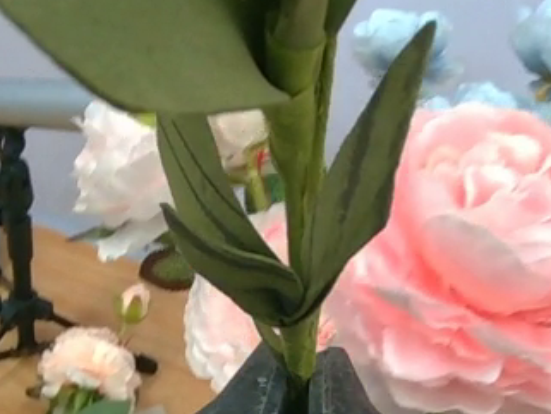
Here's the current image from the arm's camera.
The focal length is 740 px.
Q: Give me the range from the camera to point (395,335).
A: 14.2 cm
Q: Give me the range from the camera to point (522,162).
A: 15.7 cm
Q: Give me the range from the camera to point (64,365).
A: 53.5 cm
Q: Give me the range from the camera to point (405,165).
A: 15.1 cm
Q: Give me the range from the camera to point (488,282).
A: 13.6 cm
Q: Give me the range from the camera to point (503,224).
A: 14.0 cm
